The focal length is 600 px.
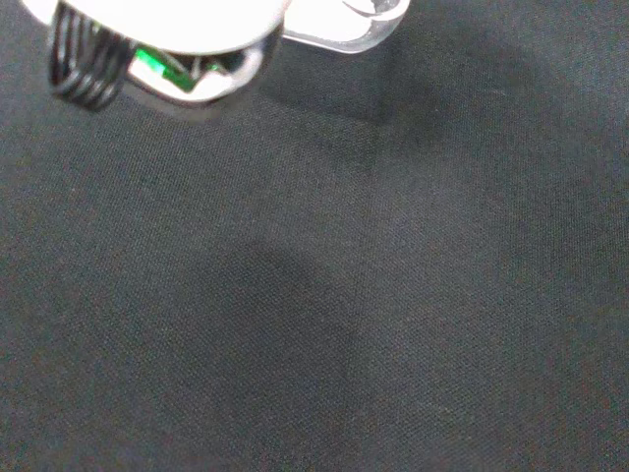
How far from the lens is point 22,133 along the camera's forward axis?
153 mm

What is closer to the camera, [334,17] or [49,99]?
[49,99]

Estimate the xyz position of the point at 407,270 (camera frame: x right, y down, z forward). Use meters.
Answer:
(0.023, 0.009, 0.153)

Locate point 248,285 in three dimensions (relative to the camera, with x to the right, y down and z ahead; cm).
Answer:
(-1.7, 1.2, 14.5)

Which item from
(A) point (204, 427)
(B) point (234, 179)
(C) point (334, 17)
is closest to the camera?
(A) point (204, 427)

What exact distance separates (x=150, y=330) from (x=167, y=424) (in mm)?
21

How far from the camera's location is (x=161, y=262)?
5.68 inches

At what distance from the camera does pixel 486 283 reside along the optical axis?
15.4cm

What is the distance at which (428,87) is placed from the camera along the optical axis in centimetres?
17.8

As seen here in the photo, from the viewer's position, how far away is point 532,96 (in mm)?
182

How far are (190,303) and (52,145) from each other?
0.055 metres

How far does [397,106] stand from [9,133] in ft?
0.339

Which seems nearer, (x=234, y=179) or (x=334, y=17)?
(x=234, y=179)

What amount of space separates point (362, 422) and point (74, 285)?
7.3 centimetres

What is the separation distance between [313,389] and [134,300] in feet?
0.152

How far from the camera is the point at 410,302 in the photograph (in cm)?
14.9

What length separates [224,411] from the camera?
0.133m

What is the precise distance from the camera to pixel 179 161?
0.156m

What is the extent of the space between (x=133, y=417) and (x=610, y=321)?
119 millimetres

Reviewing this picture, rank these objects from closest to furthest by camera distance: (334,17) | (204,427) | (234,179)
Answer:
(204,427) < (234,179) < (334,17)

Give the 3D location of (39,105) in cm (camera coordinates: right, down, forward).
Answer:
(-7.2, -3.4, 15.7)

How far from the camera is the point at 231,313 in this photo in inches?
5.57
